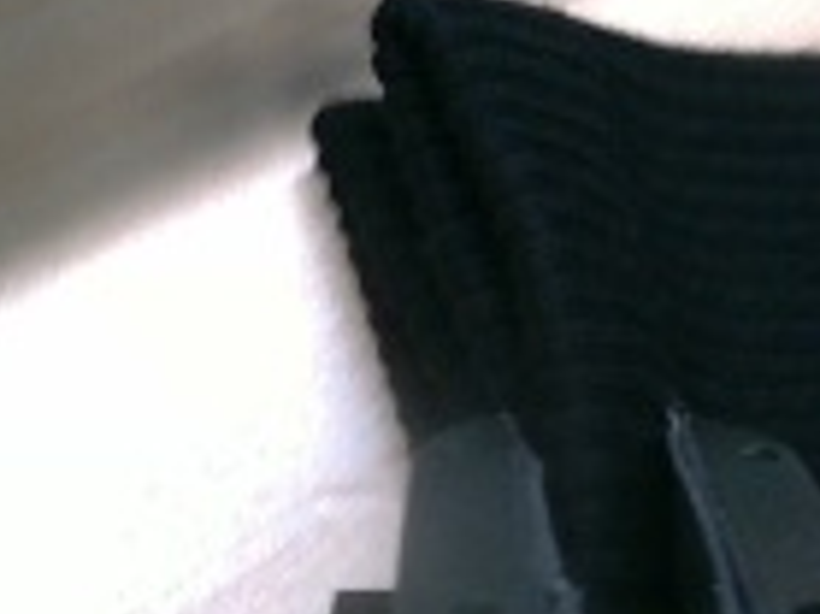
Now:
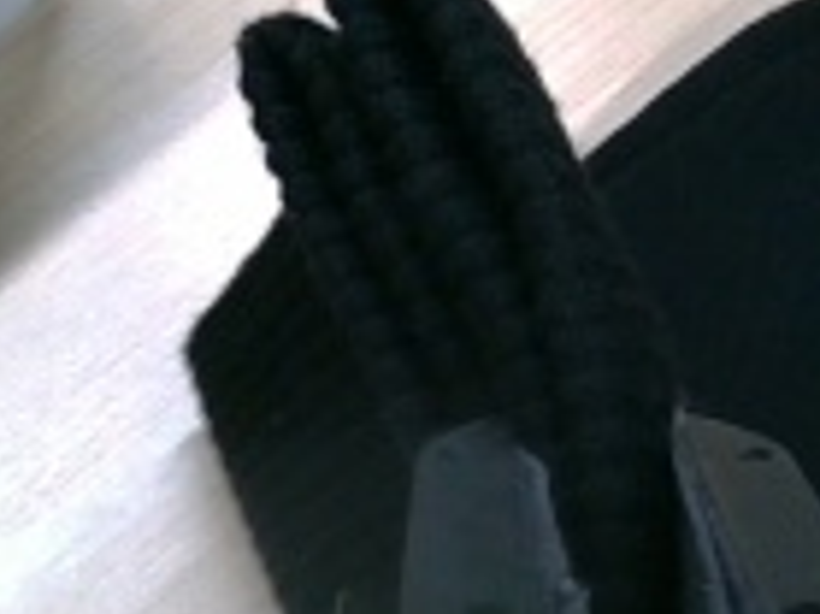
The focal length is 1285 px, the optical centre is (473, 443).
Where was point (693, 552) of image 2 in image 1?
on the gripper
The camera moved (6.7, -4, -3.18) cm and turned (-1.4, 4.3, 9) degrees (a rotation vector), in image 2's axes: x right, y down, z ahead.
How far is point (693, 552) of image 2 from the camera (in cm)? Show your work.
Same point in image 1: it moves with the camera, so can't triangulate
Depth ~ 8.7 cm
